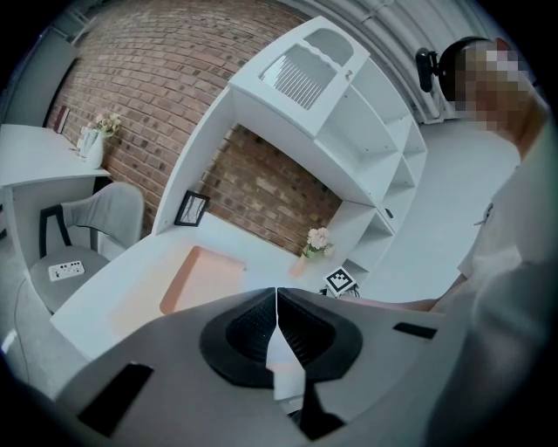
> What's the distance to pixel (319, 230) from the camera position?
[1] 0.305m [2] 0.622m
[2] 0.622m
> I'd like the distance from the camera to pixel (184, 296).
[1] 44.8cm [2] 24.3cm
[2] 24.3cm
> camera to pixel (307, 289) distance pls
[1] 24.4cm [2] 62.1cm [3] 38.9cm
[2] 62.1cm
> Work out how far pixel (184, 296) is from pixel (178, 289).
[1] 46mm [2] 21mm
[2] 21mm
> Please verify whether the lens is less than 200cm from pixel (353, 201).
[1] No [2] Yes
[2] Yes
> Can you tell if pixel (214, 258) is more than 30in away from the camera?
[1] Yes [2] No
[2] No
